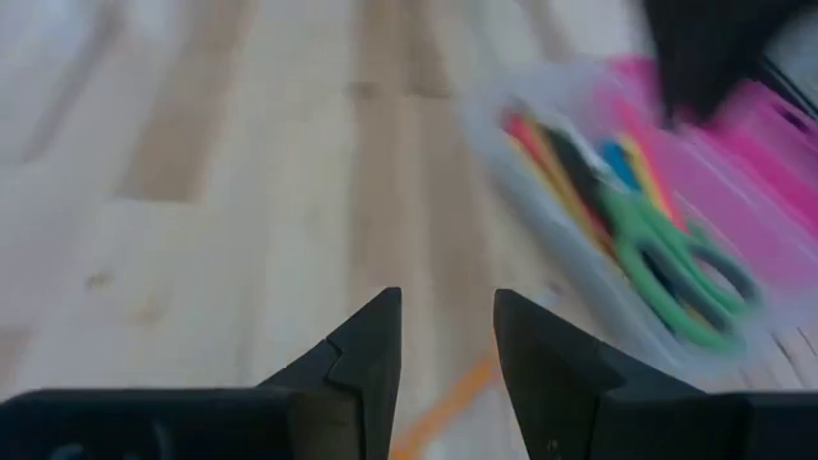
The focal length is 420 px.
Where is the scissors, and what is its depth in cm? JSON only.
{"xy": [662, 253], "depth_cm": 22.3}
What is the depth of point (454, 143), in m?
0.301
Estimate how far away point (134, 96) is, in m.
0.279
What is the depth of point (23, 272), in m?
0.200
